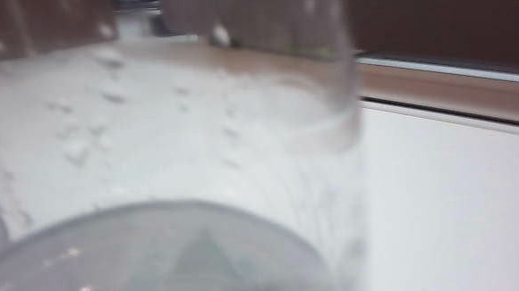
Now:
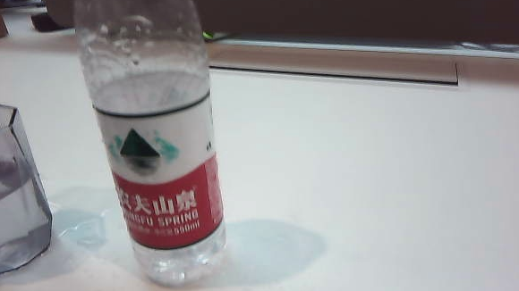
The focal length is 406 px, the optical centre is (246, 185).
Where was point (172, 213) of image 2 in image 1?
out of view
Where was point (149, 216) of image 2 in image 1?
out of view
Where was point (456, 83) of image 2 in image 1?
out of view
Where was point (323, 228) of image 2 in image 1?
out of view
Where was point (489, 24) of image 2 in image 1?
out of view
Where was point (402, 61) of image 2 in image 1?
out of view
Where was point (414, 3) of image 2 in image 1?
out of view
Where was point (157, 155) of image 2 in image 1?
out of view
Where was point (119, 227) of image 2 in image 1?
out of view
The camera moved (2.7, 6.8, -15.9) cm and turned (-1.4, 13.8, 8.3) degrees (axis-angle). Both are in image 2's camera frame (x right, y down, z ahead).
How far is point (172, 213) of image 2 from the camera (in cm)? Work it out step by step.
Same point in image 1: out of view, so can't triangulate
Depth by eye ~ 22.2 cm
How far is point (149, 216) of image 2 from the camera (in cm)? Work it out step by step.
Same point in image 1: out of view, so can't triangulate
Depth by eye ~ 22.3 cm
